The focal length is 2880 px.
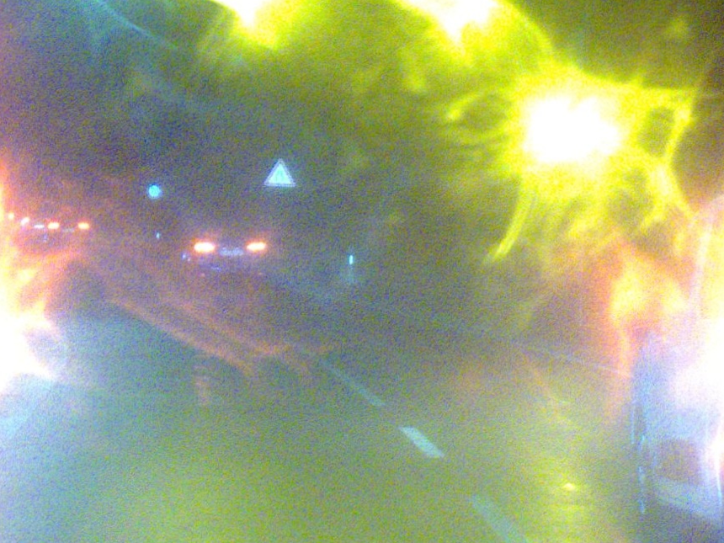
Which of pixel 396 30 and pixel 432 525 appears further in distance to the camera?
pixel 396 30

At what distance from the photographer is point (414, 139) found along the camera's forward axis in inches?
3047

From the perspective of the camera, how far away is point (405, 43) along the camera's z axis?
77.3m

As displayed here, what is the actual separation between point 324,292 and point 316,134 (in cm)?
423

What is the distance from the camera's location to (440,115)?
77.3 meters

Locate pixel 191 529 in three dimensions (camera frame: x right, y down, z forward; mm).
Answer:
(-899, 1351, 15183)

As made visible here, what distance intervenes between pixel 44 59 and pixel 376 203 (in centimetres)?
2045

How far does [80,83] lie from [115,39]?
3.79ft

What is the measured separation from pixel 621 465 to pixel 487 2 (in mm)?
60828

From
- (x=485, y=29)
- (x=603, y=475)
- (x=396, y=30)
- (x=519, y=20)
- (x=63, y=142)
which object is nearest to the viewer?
(x=603, y=475)

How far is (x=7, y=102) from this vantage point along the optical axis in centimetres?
5839

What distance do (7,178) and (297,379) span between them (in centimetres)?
2044

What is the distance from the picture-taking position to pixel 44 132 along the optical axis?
58538 mm

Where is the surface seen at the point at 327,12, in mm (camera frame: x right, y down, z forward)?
(-912, -6884, 77091)

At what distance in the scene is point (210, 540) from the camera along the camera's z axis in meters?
15.0

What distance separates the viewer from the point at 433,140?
77284 millimetres

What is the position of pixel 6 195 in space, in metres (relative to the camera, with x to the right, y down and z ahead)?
(-7.20, -1.53, 58.48)

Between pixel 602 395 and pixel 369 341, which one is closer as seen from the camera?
pixel 602 395

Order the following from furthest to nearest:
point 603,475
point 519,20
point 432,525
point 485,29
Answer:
point 485,29, point 519,20, point 432,525, point 603,475

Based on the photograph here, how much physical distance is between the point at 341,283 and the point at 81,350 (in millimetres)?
19545

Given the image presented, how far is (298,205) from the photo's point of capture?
77449 millimetres

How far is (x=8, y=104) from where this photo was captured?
5843 cm

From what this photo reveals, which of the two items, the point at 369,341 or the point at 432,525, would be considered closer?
the point at 432,525
